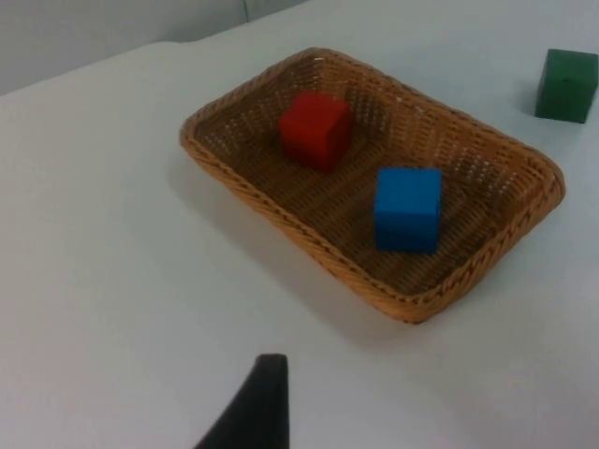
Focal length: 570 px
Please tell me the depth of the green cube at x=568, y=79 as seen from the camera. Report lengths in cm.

55.1 centimeters

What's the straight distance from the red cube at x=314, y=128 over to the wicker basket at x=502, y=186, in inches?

6.7 inches

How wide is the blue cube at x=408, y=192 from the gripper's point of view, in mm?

49 millimeters

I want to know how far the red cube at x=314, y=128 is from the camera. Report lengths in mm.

516 millimeters

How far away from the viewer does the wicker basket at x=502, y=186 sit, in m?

0.497 meters

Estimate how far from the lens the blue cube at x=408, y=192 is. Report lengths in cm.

45.6 centimeters

